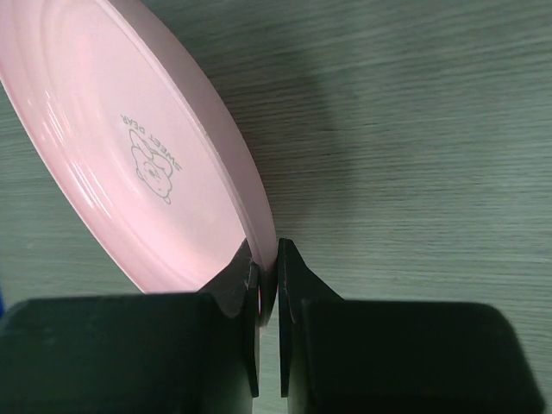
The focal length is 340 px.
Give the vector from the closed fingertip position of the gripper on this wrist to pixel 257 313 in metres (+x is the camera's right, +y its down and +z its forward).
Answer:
(-0.004, 0.016, -0.042)

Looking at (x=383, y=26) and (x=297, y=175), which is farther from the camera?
(x=297, y=175)

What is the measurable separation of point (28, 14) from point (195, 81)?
0.426 feet

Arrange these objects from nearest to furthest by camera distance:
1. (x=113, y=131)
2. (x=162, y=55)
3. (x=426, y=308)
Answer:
(x=426, y=308) < (x=162, y=55) < (x=113, y=131)

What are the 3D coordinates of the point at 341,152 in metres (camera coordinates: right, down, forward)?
(0.035, -0.030, 0.188)

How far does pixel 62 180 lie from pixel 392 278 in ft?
0.702

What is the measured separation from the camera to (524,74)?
15.1cm

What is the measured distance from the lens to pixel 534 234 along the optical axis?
0.166m

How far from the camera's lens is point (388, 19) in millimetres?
164

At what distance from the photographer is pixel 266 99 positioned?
19.5cm

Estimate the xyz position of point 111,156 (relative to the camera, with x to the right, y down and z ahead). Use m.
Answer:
(-0.098, -0.030, 0.199)

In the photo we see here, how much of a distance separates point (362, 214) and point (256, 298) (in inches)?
4.35

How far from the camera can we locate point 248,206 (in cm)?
10.2

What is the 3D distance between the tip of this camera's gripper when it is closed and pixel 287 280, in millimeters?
54

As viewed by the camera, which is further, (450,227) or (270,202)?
(270,202)

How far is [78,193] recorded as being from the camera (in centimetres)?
21.8

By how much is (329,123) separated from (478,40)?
3.06 inches

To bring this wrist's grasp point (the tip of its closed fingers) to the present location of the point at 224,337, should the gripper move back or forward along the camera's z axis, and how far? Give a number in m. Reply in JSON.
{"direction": "back", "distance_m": 0.101}

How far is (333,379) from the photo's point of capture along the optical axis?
0.034 metres

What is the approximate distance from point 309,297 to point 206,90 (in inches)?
2.49

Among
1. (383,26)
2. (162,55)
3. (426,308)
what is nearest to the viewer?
(426,308)

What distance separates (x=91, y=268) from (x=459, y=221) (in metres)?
0.276

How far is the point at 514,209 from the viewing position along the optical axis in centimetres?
16.6

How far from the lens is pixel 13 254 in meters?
0.313

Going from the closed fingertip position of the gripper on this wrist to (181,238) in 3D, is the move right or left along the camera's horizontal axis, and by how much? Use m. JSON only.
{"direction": "left", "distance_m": 0.053}

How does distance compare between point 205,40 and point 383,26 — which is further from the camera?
point 205,40

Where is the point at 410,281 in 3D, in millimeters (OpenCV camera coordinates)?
(77, 43, 193)
